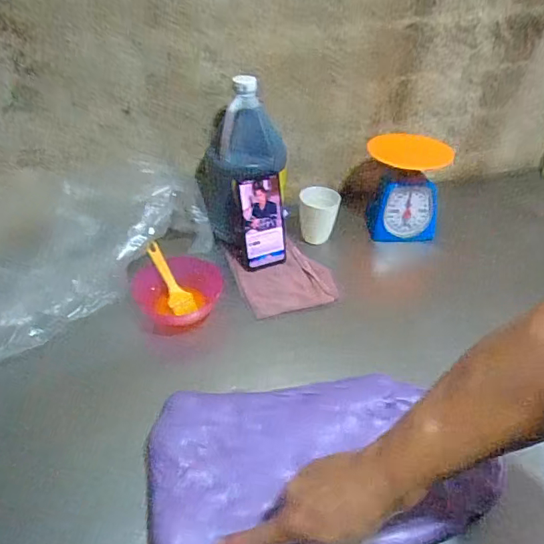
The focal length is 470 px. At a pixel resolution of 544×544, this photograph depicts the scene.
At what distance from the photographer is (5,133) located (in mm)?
765

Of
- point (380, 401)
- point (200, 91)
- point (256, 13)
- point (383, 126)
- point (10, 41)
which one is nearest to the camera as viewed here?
point (380, 401)

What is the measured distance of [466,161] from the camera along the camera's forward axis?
45.00 inches

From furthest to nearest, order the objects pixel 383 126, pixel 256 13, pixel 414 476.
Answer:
pixel 383 126, pixel 256 13, pixel 414 476

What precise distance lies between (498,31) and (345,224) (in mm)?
489

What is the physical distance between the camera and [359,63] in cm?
89.1

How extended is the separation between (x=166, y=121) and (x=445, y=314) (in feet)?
1.967

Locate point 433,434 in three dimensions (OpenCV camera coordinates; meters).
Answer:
(0.140, 0.141, 0.408)

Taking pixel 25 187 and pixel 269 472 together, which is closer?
pixel 269 472

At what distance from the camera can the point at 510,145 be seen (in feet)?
3.796

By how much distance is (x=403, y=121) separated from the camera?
1011 mm

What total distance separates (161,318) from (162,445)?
0.222 m

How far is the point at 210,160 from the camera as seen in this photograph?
0.813 meters

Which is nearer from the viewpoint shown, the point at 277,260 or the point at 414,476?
the point at 414,476

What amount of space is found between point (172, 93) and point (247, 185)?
21.7 cm

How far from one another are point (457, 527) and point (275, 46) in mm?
781

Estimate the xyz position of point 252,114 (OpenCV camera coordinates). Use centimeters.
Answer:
(-3.4, -26.8, 80.2)

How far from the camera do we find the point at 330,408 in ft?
2.003

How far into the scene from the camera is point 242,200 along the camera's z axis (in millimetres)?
796

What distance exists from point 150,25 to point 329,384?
61.2 centimetres

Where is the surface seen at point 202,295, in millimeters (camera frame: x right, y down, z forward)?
(-115, 38, 773)

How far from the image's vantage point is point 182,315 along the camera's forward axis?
0.738 metres

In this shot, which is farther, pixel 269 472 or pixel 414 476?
pixel 269 472
